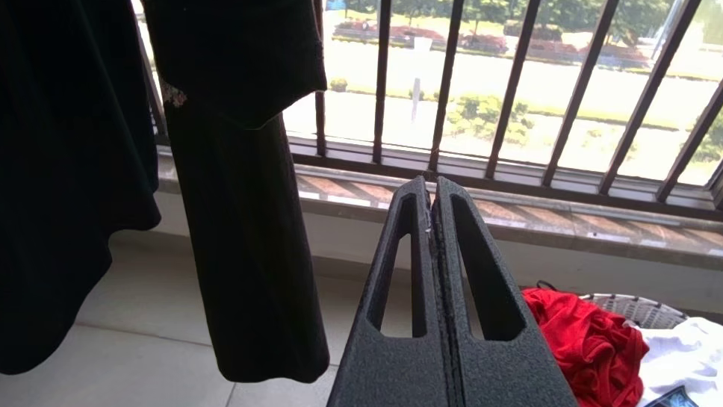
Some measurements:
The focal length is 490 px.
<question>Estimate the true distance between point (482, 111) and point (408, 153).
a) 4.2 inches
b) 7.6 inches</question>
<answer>b</answer>
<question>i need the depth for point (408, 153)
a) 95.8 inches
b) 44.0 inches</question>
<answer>b</answer>
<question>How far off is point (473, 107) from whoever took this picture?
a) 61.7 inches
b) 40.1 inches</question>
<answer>b</answer>
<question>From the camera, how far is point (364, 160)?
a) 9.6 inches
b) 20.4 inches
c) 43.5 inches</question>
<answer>c</answer>
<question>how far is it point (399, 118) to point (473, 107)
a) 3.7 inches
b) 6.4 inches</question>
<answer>b</answer>
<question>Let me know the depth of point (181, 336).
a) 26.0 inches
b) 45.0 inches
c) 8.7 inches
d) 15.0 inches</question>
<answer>b</answer>
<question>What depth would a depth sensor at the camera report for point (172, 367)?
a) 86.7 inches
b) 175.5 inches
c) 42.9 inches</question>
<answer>c</answer>
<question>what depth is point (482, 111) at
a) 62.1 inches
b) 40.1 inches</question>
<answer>b</answer>
